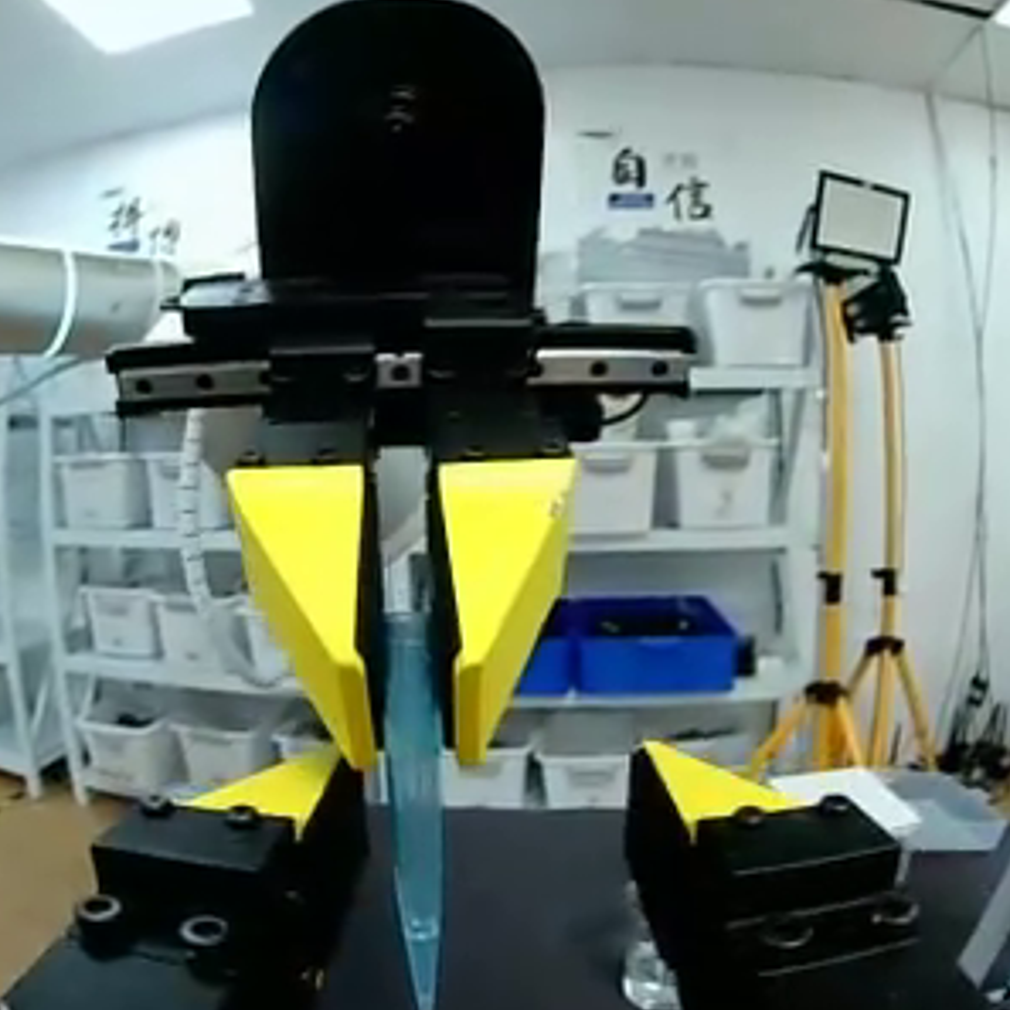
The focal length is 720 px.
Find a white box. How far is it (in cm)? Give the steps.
Location: (715, 477)
Endpoints: (718, 527), (723, 435)
Size in pixels = √((723 - 718)² + (527 - 435)²) = 92 px
True size ≈ 23.8 cm
Distance = focal length × true size / size in pixels = 720 × 23.8 / 92 = 186.3 cm
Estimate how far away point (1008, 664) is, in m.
2.17
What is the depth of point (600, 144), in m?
2.35
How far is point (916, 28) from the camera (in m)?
1.80
